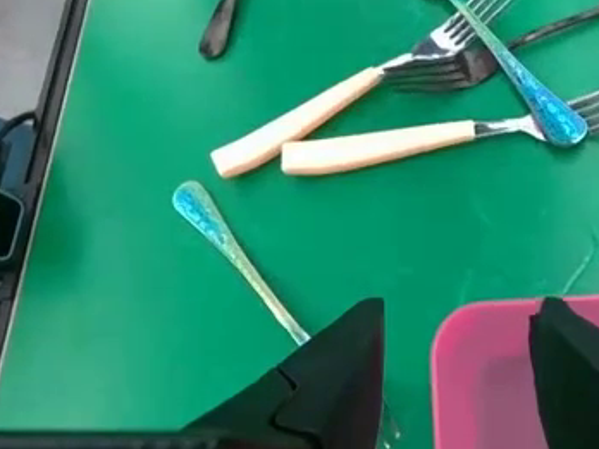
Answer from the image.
**What's the depth to the spot at (267, 55)? No need to be exact. Answer in a sentence.**
Its depth is about 38 cm.

**checking depth order, the spot at (18, 415) or the spot at (167, 31) nearer the camera? Answer in a sentence.**
The nearer one is the spot at (18, 415).

**How far into the scene is the spot at (86, 52), counting from the camera? No need to be exact. Answer in a sentence.**
It's about 46 cm away.

**Depth estimate for the spot at (537, 365), please. No need to be exact. Tell me briefly.**
9 cm or so.

**Distance of the spot at (577, 425) from the lens? No need to be exact. Answer in a sentence.**
The camera is 8 cm from the spot at (577, 425).

